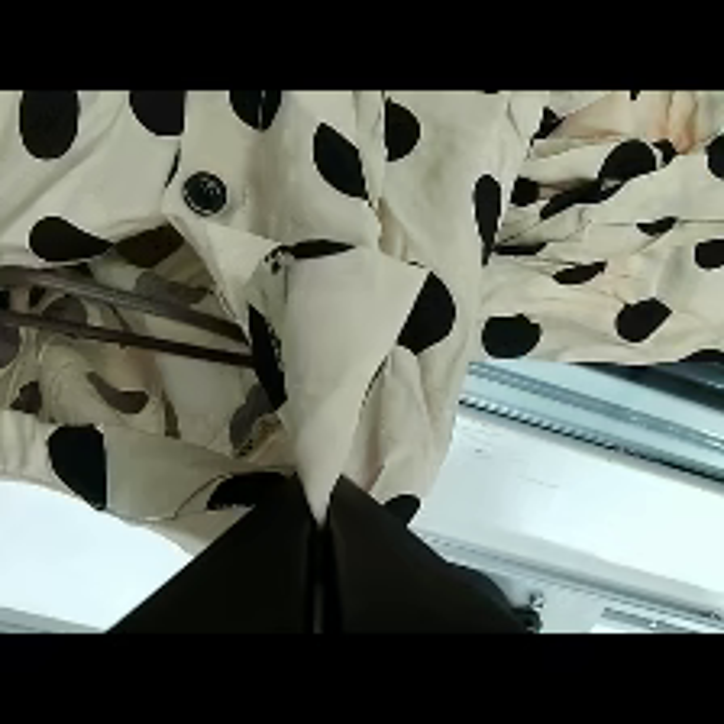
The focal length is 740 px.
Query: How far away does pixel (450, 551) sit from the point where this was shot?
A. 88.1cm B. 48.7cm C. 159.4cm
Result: B
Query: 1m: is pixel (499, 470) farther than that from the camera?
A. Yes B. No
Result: B
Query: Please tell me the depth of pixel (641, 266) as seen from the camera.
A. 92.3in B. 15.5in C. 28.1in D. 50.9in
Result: B
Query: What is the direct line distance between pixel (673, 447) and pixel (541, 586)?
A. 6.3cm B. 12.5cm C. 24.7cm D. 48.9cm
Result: B
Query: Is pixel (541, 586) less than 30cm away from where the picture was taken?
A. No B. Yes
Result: A
